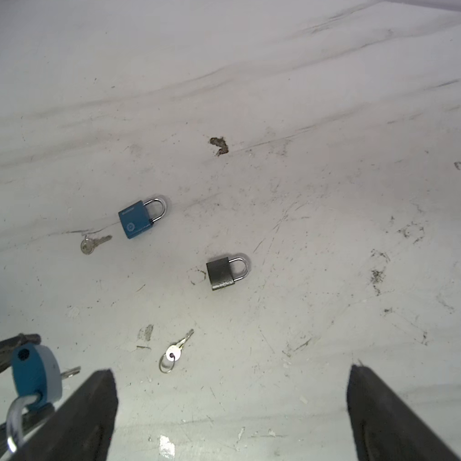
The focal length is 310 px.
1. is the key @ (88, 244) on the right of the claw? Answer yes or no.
No.
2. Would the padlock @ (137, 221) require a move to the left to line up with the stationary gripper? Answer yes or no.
No.
